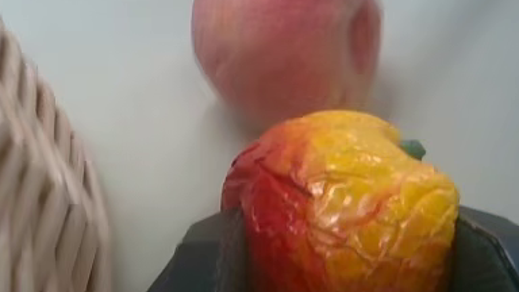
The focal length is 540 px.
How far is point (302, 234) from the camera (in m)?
0.09
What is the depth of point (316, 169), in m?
0.09
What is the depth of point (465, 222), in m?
0.09
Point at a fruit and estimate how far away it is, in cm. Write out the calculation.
Position in the image: (341, 244)
Endpoints: (249, 262), (452, 240)
Size in the image = sqrt((452 - 249)**2 + (262 - 240)**2) = 204 px
Actual size ~ 3.4 cm
Depth = focal length * actual size / size in the image = 540 * 3.4 / 204 = 9.0 cm
